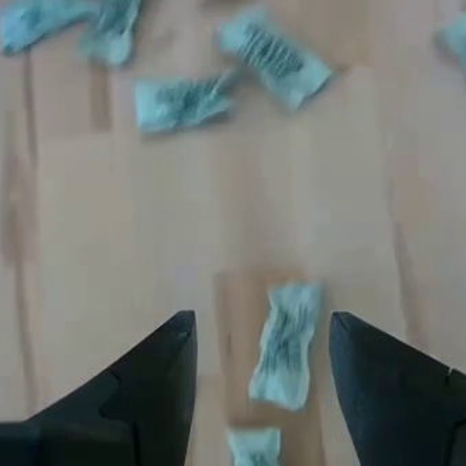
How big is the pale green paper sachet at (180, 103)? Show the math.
Actual size ≈ 4.6 cm
Edge pixels: (135, 108), (229, 98)
Apparent size = sqrt((229 - 135)^2 + (108 - 98)^2) = 95 px
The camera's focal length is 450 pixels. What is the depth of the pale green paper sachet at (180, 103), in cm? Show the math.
Distance from the camera = focal length * actual size / apparent size = 450 * 4.6 / 95 = 21.8 cm
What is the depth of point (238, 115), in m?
0.222
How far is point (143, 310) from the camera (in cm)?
22.1
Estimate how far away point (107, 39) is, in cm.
23.0
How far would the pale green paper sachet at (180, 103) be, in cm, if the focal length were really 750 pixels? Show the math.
Distance from the camera = focal length * actual size / apparent size = 750 * 4.6 / 95 = 36.3 cm
